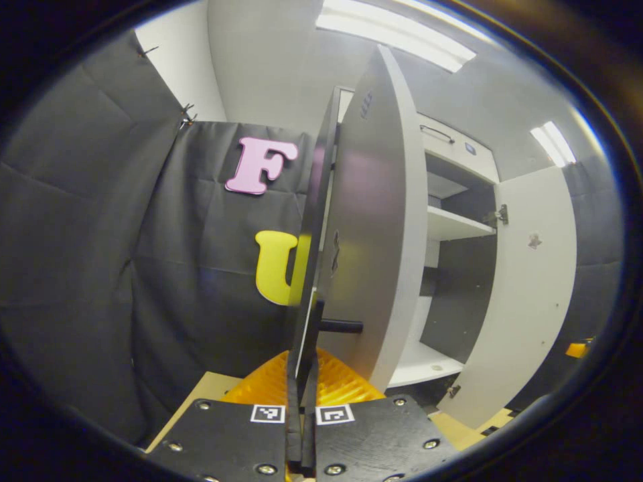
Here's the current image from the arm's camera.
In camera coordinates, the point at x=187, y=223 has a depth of 53 cm.
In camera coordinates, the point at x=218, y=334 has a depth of 53 cm.
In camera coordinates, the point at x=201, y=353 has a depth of 50 cm.
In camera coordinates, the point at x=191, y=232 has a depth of 53 cm.
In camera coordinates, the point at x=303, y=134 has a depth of 66 cm.
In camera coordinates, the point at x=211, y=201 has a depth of 56 cm.
